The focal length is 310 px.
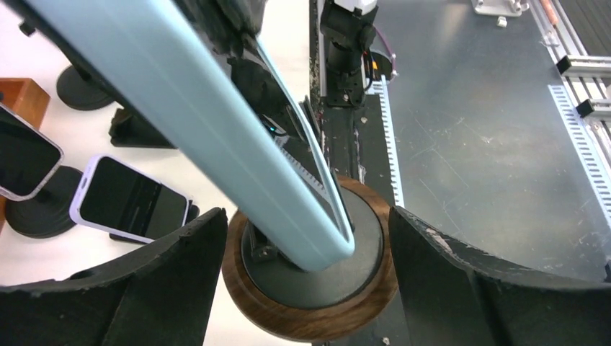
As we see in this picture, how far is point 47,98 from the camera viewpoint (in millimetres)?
535

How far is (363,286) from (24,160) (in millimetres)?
383

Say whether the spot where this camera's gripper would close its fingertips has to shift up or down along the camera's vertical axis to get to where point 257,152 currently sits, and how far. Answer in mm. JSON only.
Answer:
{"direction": "up", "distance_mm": 22}

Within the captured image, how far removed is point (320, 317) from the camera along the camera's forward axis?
13.1 centimetres

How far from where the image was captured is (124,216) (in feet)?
1.11

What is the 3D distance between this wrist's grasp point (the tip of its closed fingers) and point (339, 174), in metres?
0.36

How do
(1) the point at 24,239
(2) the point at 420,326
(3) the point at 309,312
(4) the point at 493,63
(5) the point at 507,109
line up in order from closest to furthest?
(2) the point at 420,326, (3) the point at 309,312, (1) the point at 24,239, (5) the point at 507,109, (4) the point at 493,63

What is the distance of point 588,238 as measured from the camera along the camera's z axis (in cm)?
48.7

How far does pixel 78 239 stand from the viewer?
44.1cm

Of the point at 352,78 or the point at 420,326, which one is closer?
the point at 420,326

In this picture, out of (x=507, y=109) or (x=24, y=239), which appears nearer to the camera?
(x=24, y=239)

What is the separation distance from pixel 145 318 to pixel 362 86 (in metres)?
0.56

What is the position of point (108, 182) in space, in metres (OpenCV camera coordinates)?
(-0.210, 0.008, 0.321)

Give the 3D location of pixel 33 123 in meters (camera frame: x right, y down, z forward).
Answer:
(-0.452, -0.082, 0.503)

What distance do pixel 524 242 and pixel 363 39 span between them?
40.5cm

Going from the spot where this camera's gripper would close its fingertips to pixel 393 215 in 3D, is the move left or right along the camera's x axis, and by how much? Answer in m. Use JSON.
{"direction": "right", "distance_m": 0.039}

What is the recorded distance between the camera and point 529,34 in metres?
0.69

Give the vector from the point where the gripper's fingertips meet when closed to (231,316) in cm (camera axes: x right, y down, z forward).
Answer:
(-10.2, 16.9, 26.1)

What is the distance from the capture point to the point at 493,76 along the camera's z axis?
2.059 feet

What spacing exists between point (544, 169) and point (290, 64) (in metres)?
0.50

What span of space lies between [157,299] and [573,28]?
3.199 ft

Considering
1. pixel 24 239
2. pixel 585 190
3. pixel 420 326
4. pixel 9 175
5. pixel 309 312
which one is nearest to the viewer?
pixel 420 326

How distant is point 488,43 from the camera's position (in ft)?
2.20

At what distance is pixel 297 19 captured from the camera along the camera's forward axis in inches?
26.22

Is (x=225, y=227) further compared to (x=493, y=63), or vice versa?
(x=493, y=63)

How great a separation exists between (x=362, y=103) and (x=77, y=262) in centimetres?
50.7

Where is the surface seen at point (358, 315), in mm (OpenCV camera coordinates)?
(21, 61, 133)
